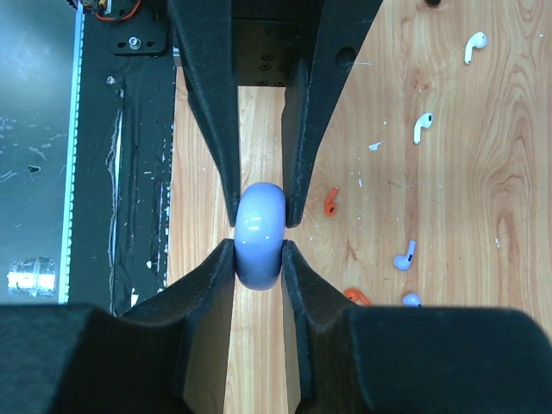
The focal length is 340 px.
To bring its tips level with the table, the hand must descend 217 mm.
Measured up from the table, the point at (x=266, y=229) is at 233 mm.
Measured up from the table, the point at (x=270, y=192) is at 223 mm.
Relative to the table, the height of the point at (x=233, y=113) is 239 mm.
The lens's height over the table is 366 mm.
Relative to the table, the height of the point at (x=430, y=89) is 0 mm.
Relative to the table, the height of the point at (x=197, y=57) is 255 mm.
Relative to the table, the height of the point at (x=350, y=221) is 0 mm.
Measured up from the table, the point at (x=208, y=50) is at 255 mm.
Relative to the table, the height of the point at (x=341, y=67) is 239 mm.
